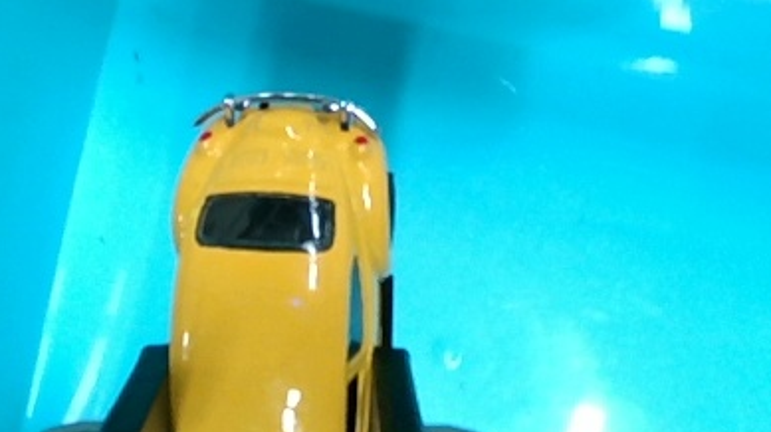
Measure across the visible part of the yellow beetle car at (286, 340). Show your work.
True size ≈ 4.1 cm
Endpoints: (173, 336), (381, 344)
Size in the image = sqrt((381 - 173)^2 + (344 - 336)^2) = 208 px
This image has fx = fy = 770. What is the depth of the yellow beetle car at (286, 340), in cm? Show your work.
Depth = focal length * true size / size in the image = 770 * 4.1 / 208 = 15.2 cm
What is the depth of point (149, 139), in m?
0.289
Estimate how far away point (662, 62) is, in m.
0.247
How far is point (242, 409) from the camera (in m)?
0.142
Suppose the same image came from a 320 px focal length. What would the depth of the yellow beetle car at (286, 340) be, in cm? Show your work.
Depth = focal length * true size / size in the image = 320 * 4.1 / 208 = 6.3 cm
